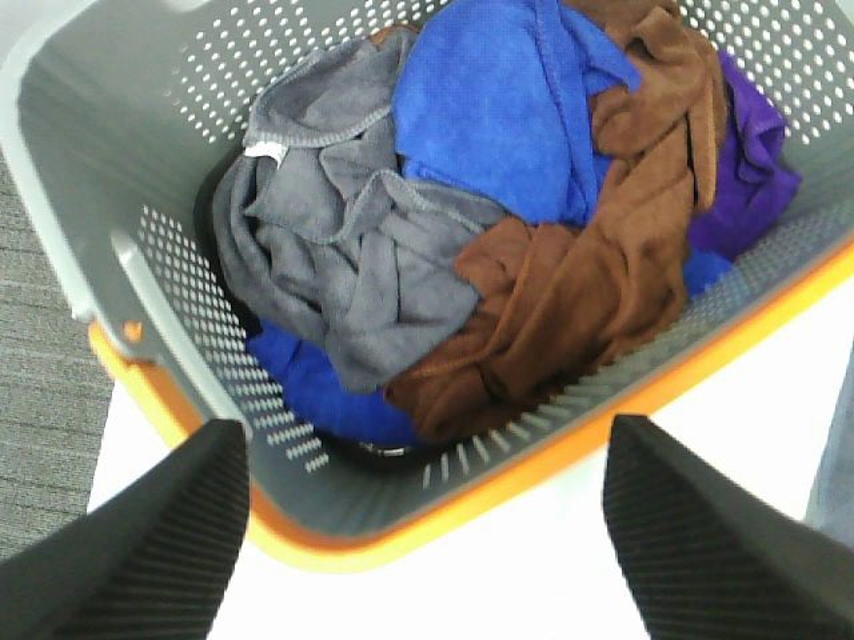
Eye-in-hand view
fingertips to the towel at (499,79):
right: 2 in; up: 2 in; forward: 12 in
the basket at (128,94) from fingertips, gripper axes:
left: 6 in; up: 2 in; forward: 9 in
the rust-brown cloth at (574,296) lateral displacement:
right: 3 in
